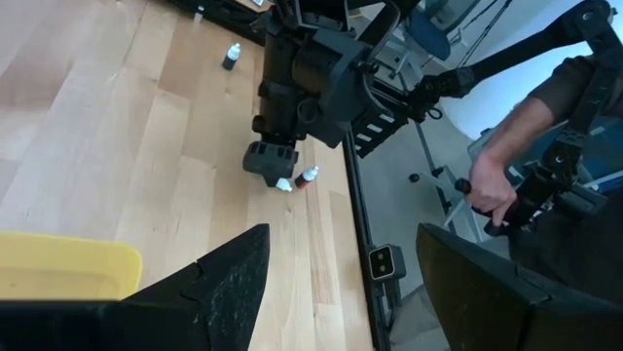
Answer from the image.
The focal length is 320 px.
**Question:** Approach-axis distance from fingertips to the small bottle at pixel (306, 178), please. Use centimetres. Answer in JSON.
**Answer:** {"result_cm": 35}

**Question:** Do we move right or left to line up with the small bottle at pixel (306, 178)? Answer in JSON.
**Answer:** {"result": "left"}

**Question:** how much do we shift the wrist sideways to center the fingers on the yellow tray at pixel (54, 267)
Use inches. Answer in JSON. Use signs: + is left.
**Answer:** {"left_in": 10}

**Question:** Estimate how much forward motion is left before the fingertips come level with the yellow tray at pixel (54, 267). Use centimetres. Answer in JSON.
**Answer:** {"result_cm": 14}

